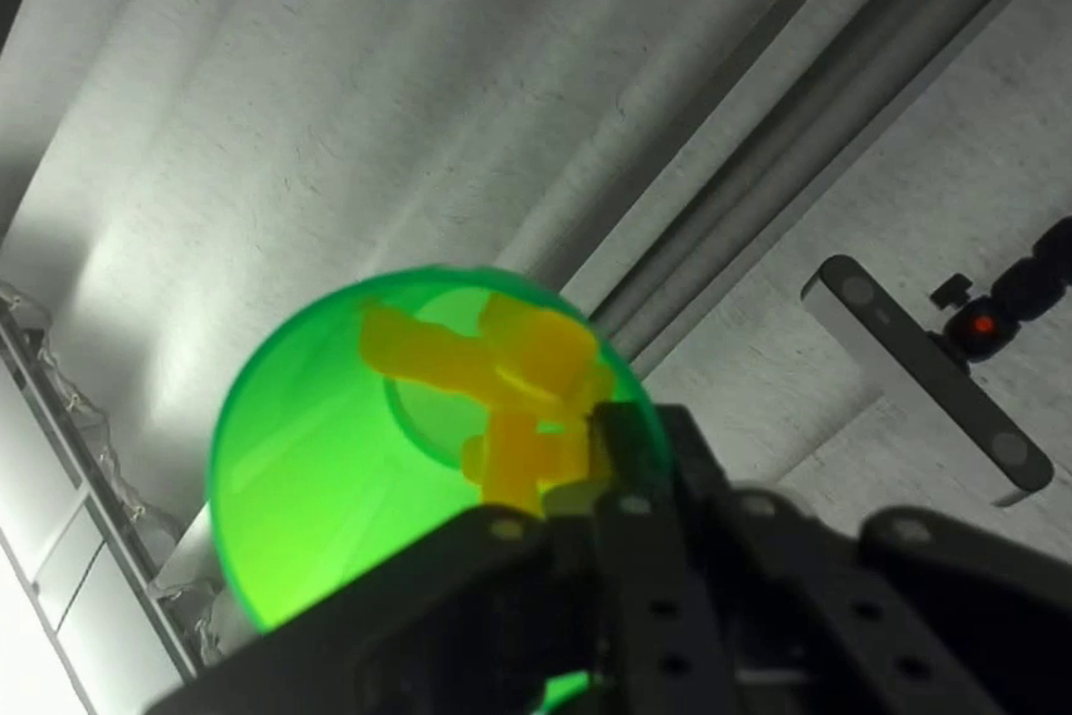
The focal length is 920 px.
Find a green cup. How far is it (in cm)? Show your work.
Pixel: (313, 492)
Opposite edges: (207, 498), (603, 342)
Size in pixels = √((603 − 207)² + (498 − 342)²) = 426 px
True size ≈ 8.0 cm
Distance from the camera = focal length × true size ÷ size in pixels = 920 × 8.0 ÷ 426 = 17.3 cm
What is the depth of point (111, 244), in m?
1.588
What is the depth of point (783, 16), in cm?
95.8
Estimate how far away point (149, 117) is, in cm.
156.6
